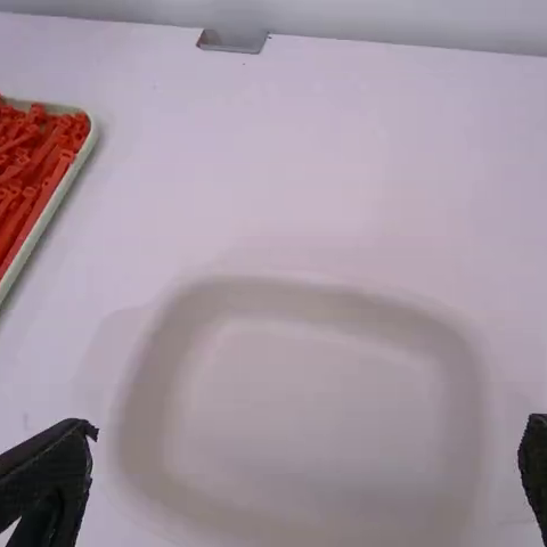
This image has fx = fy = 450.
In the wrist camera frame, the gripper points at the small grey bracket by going up.
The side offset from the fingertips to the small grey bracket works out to 3.6 in to the left.
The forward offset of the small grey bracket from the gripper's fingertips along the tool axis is 16.6 in.
